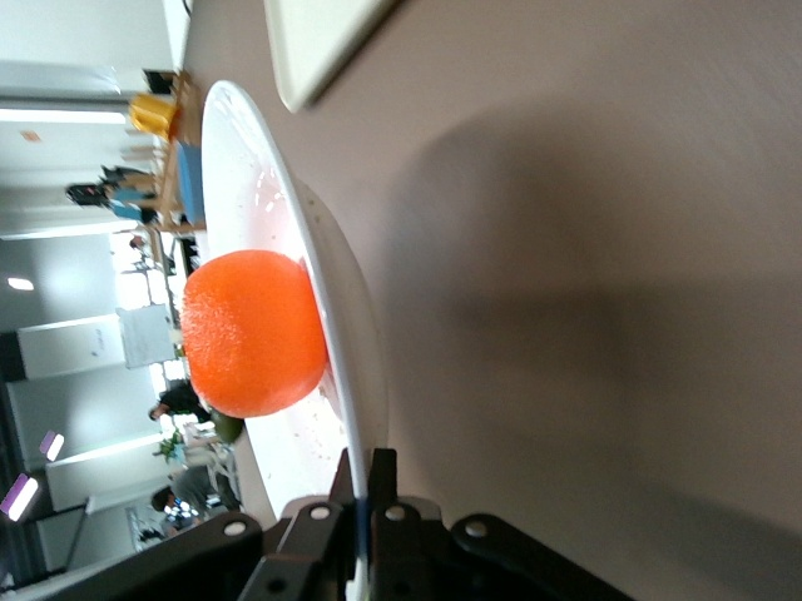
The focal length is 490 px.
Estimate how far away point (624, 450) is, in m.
0.17
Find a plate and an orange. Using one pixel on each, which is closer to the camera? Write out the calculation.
Plate: pixel (260, 207), depth ≈ 24.3 cm
Orange: pixel (255, 343), depth ≈ 18.0 cm
Comparison: 18.0 < 24.3
Closer: orange
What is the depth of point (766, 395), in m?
0.12
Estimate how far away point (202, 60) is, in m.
0.81
